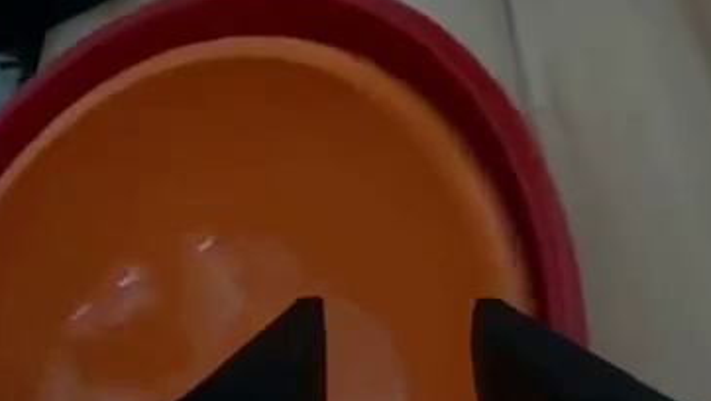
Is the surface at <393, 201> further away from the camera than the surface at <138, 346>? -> no
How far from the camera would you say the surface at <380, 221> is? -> The camera is 8.1 inches from the surface at <380, 221>.
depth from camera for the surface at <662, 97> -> I'd estimate 9.9 inches.
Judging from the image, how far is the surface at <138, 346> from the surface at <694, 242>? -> About 8.0 inches, straight-line.
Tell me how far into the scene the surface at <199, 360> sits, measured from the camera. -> 9.0 inches, roughly.
